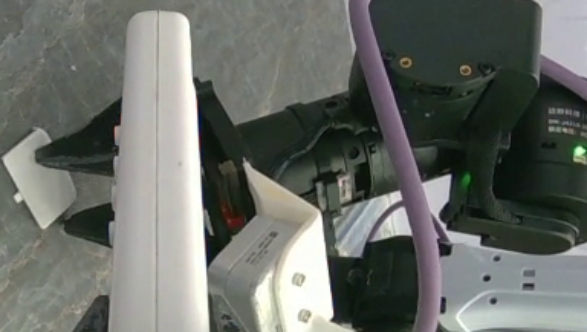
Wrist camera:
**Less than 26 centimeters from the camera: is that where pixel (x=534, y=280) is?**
no

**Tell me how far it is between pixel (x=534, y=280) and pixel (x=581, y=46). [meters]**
0.343 meters

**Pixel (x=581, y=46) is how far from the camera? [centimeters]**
76.6 centimeters

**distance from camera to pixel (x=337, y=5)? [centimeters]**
77.6 centimeters

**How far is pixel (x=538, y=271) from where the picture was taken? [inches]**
20.6 inches

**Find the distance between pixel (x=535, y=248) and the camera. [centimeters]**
33.7 centimeters

